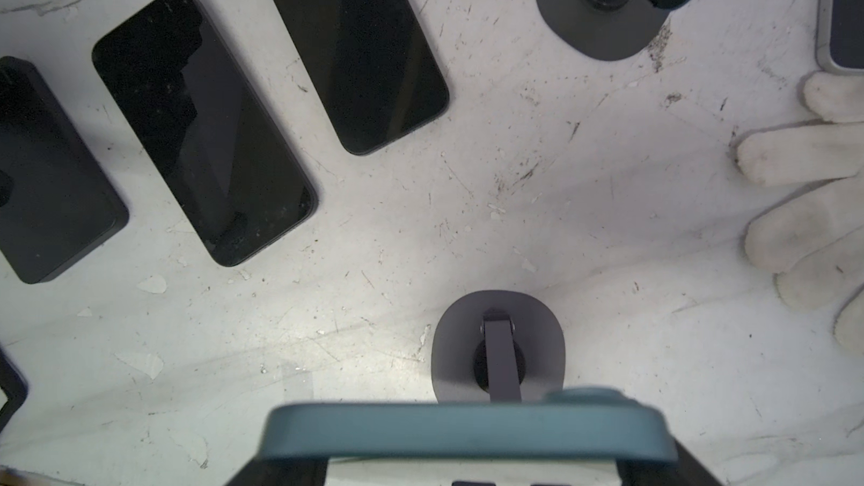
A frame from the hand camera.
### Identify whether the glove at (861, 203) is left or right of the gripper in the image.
right

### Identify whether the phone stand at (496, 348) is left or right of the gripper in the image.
right

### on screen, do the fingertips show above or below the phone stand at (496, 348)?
below

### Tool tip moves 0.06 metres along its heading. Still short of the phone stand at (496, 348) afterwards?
yes

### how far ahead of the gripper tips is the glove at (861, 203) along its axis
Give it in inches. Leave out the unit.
5.5

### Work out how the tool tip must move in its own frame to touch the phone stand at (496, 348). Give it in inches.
0.6 right, 2.4 down and 3.3 forward

